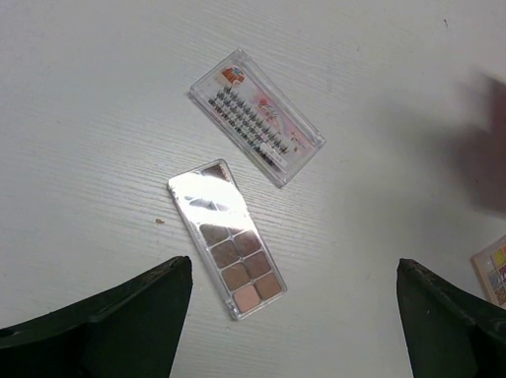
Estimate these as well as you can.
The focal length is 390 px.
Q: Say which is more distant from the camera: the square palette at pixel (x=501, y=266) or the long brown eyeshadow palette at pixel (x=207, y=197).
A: square palette
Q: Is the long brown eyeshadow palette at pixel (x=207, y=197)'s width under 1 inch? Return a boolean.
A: False
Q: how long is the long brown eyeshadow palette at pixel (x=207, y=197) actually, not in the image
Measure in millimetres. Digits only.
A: 130
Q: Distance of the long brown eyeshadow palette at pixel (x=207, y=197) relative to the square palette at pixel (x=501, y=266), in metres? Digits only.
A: 0.339
